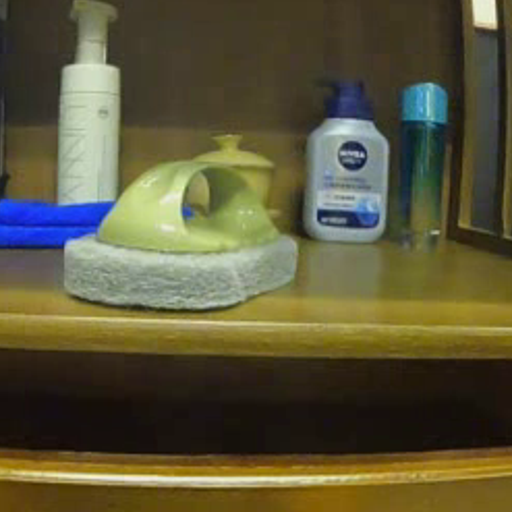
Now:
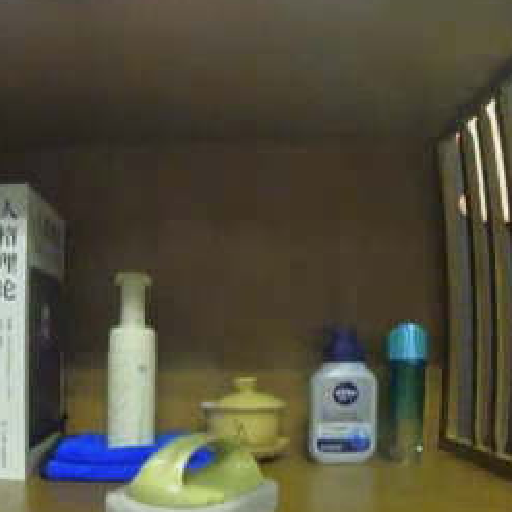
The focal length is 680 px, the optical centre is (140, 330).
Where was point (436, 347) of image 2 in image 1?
[453, 121]
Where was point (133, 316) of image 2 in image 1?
[93, 52]
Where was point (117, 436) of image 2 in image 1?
[70, 193]
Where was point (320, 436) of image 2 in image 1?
[320, 206]
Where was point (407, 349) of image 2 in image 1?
[425, 111]
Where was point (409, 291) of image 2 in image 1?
[419, 64]
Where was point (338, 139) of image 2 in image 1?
out of view
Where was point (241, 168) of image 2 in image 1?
out of view
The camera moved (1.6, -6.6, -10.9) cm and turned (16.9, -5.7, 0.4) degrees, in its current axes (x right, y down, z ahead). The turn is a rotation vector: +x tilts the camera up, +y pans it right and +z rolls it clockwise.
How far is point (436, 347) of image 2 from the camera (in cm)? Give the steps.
Same point in image 1: (453, 121)
Lens distortion: too large to triangulate
Depth ~ 64.7 cm
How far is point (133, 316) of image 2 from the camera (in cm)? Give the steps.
Same point in image 1: (93, 52)
Lens distortion: too large to triangulate
Depth ~ 59.8 cm
